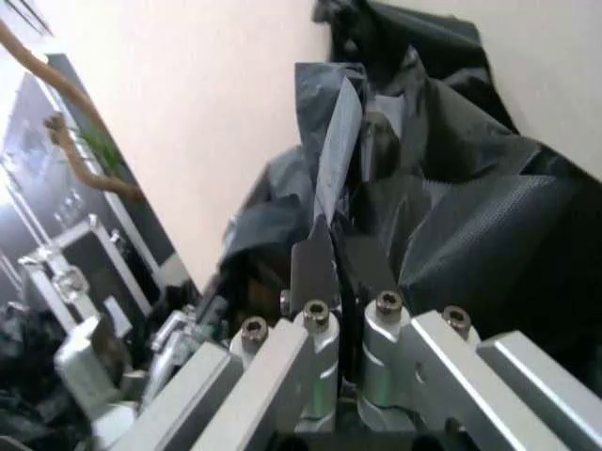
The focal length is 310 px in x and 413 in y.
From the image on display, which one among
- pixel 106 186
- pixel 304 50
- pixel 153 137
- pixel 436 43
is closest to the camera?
pixel 436 43

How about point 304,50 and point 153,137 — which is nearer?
point 304,50

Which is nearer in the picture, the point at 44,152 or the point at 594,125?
the point at 594,125

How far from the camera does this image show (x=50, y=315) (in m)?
0.943

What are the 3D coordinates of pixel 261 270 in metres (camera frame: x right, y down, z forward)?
(-0.030, 0.026, 0.252)

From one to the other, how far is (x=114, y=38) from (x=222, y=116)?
280 millimetres

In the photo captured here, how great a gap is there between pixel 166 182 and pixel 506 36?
2.207ft

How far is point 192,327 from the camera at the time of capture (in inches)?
9.79

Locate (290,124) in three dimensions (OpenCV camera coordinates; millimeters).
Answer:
(-12, -134, 530)

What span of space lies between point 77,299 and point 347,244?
113.0 cm

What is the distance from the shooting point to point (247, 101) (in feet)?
1.811

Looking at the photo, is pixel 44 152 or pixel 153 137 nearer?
pixel 153 137

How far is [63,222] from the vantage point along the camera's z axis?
4.946ft

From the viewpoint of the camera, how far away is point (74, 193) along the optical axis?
1387mm

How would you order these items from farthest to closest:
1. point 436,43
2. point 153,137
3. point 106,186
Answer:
point 106,186, point 153,137, point 436,43

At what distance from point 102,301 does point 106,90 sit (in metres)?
0.567

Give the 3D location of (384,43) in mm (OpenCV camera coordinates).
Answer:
(112, -177, 389)

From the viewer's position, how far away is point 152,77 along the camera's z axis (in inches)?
24.70

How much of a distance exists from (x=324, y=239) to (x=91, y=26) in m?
0.769

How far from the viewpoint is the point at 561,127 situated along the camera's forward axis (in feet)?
1.231

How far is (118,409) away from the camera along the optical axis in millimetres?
229

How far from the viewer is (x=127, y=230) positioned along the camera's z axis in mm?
1286

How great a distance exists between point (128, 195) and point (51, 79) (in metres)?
0.438
